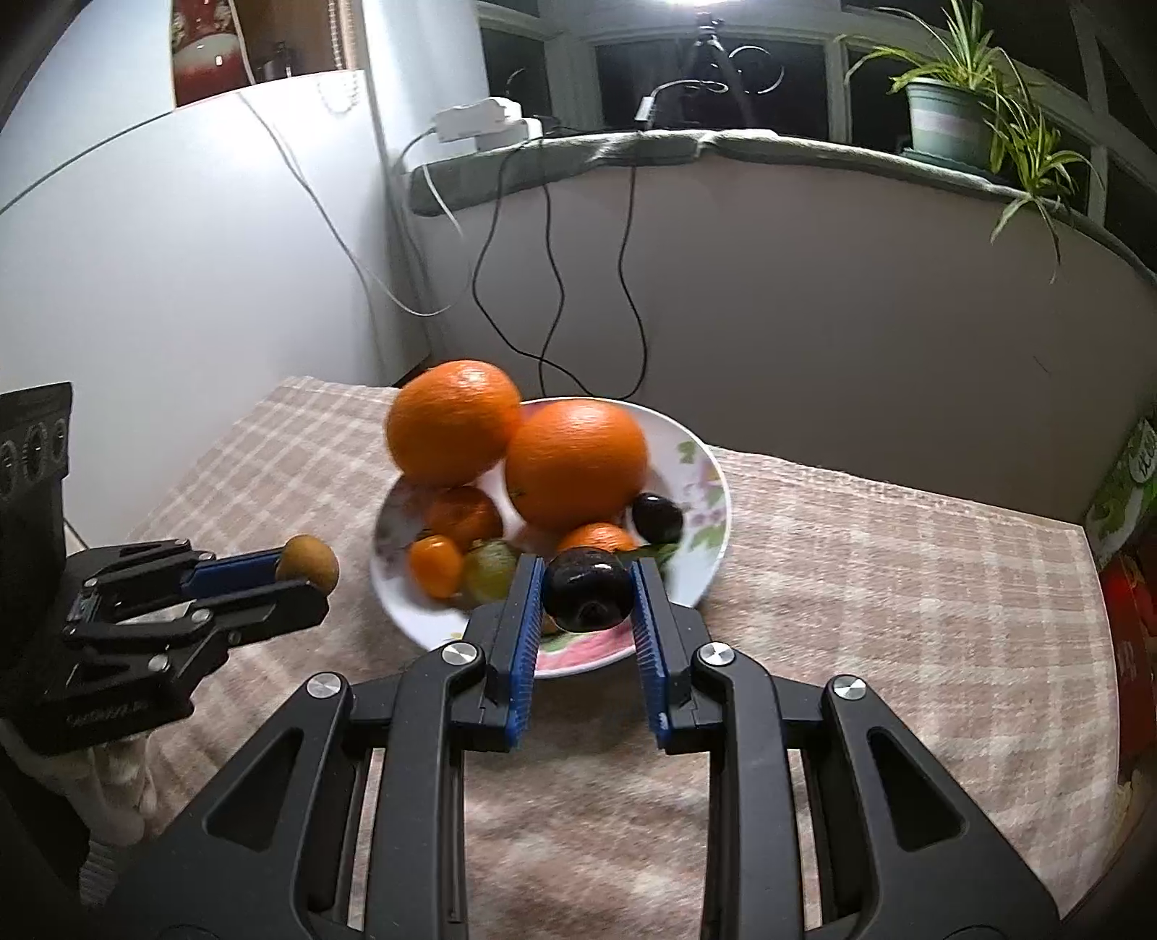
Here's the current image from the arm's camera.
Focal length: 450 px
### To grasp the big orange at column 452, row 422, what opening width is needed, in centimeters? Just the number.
7.1

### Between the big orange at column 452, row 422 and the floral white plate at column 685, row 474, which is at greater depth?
floral white plate

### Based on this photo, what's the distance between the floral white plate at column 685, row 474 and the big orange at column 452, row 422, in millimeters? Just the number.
120

